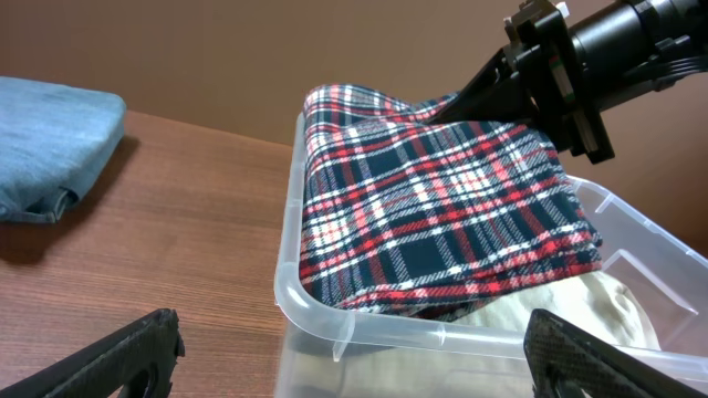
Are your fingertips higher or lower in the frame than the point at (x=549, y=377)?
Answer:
Higher.
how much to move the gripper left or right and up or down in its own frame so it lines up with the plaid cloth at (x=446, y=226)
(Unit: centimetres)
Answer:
Right: 4.7 cm, down: 2.2 cm.
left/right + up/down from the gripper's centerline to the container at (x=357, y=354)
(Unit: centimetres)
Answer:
Right: 0.1 cm, down: 7.3 cm.
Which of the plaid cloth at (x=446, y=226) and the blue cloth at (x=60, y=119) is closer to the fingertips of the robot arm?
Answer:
The plaid cloth.
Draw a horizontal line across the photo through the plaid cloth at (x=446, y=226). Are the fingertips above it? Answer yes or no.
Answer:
No.
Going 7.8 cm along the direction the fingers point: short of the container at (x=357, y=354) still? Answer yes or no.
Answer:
No.
